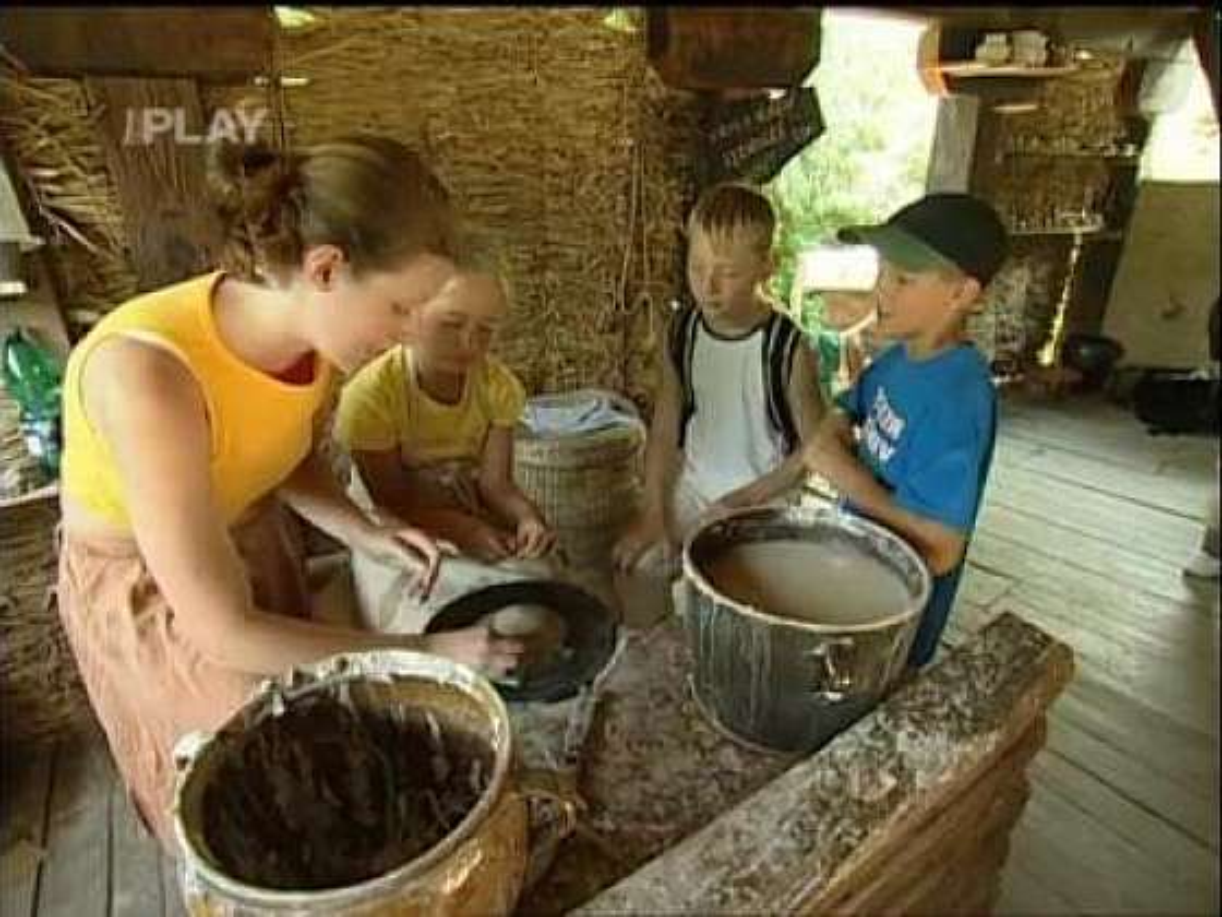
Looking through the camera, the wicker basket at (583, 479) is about 2.89 m away.
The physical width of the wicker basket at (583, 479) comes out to 0.33 m.
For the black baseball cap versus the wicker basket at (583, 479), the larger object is the wicker basket.
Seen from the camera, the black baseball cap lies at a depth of 1.77 m.
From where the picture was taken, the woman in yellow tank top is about 1.51 m away.
